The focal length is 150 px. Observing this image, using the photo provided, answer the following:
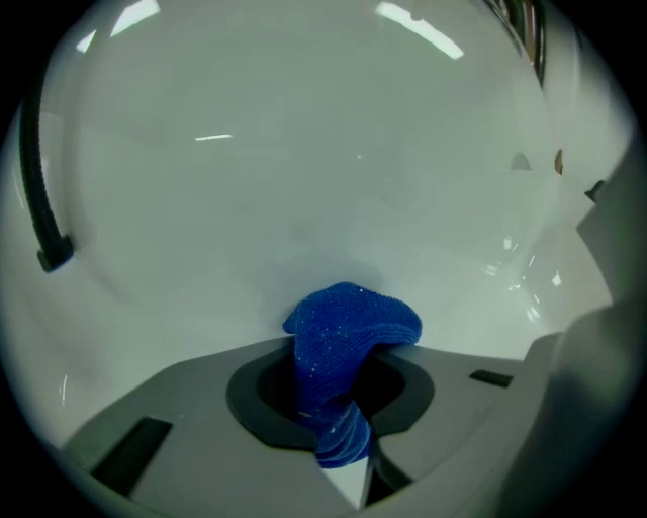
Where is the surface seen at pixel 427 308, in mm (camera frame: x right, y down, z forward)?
(87, 43, 114)

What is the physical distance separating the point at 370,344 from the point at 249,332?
0.07 meters

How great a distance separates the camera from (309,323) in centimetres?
7.1

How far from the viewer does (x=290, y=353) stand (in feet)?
0.23

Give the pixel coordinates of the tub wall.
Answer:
[304,183]

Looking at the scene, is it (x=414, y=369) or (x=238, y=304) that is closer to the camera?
(x=414, y=369)

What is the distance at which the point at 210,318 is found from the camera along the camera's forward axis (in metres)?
0.07

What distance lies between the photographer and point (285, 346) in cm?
7.3

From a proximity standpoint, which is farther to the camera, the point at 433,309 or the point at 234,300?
the point at 433,309

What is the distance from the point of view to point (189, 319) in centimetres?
7.1

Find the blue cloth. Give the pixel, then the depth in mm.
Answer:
(349, 335), 66 mm

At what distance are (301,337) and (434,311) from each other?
0.399 feet

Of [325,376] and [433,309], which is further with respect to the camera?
[433,309]

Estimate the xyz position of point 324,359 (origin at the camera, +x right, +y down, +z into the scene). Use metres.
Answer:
(-0.001, 0.046, 0.062)

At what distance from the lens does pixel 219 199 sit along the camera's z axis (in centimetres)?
6.2

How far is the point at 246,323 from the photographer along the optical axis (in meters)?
0.08

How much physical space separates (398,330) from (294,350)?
0.06m

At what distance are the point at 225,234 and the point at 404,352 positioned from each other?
0.346ft

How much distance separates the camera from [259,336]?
0.08 m
